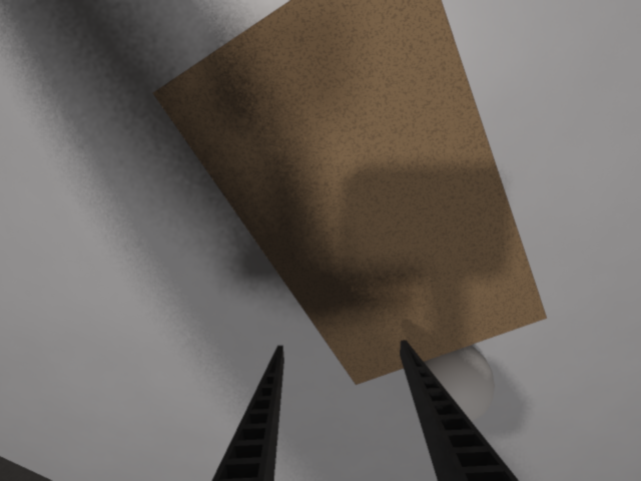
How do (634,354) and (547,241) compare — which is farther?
(634,354)

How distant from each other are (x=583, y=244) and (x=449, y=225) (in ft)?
0.361

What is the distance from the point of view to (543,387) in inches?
11.38

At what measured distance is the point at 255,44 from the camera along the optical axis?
157 millimetres

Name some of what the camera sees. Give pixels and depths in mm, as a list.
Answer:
- box (363, 176): 182 mm
- ball (466, 379): 224 mm

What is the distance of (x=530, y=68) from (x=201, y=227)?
21.4 cm

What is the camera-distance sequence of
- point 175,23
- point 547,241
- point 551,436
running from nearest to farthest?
point 175,23 < point 547,241 < point 551,436

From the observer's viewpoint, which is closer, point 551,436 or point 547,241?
point 547,241

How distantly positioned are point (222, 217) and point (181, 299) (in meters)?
0.077

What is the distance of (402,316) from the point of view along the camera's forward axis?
0.221 m

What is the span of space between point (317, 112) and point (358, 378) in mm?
178

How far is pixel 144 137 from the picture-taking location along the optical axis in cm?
21.2

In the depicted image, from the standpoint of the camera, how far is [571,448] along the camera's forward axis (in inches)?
12.68

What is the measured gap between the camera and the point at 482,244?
0.642 feet

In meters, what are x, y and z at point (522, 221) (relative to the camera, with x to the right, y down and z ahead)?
(0.130, -0.012, 0.225)

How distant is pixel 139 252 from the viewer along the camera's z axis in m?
0.248

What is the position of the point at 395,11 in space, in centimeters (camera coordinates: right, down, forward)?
(3.2, -9.7, 14.9)

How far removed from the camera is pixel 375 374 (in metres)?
0.244
